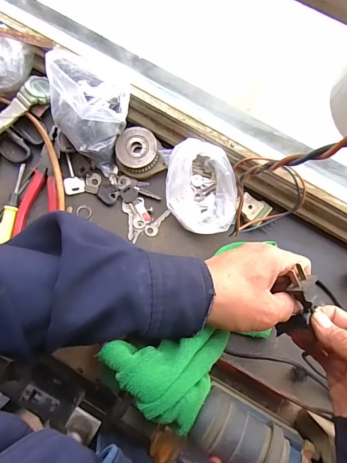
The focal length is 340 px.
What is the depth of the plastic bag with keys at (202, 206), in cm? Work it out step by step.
Edges: (200, 140), (200, 234)
Real span ~ 12.4 cm
Span in the image = 234 - 140 = 94 px
Distance from the camera = focal length * real span / span in the image = 340 * 12.4 / 94 = 44.9 cm
